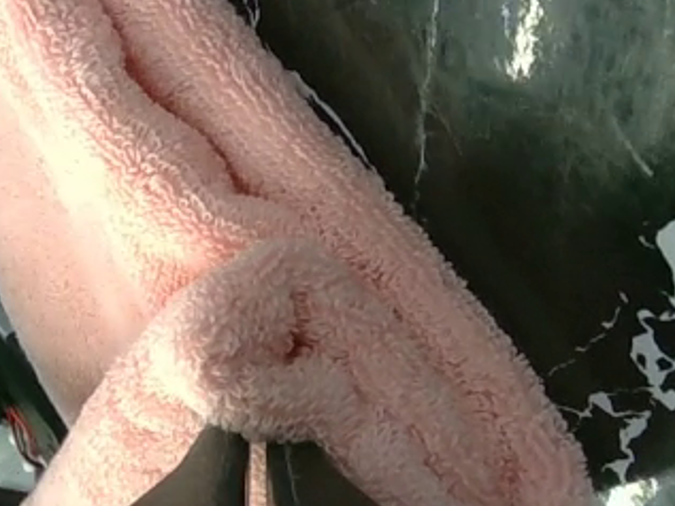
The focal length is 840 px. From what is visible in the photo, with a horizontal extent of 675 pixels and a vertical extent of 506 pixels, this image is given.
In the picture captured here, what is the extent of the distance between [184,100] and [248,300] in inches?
1.65

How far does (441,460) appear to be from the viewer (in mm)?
126

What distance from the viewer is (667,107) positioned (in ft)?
0.310

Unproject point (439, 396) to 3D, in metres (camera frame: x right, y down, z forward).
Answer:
(0.015, 0.022, 0.127)

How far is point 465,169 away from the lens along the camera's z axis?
0.401ft

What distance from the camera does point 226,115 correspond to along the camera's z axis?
0.455 ft

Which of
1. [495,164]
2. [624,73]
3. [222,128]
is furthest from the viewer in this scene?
[222,128]

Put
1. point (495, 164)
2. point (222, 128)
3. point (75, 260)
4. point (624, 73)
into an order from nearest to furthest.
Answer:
point (624, 73)
point (495, 164)
point (222, 128)
point (75, 260)

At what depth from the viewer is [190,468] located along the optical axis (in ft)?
0.343

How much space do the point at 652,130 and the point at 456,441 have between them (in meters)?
0.054

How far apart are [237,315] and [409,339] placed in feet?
0.090

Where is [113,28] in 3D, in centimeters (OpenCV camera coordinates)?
(-3.9, -3.9, 14.5)

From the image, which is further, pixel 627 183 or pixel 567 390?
pixel 567 390

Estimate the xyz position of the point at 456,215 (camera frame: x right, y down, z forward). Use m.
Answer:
(0.018, -0.005, 0.128)

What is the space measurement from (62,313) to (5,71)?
8.3 centimetres

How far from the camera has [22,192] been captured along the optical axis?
8.06 inches

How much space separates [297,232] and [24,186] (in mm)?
101

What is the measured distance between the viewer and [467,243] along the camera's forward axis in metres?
0.129

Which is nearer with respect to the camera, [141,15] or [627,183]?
[627,183]

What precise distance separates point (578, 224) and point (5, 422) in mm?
492

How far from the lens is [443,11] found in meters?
0.113

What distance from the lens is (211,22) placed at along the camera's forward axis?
5.56 inches

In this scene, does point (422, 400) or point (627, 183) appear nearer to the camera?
point (627, 183)
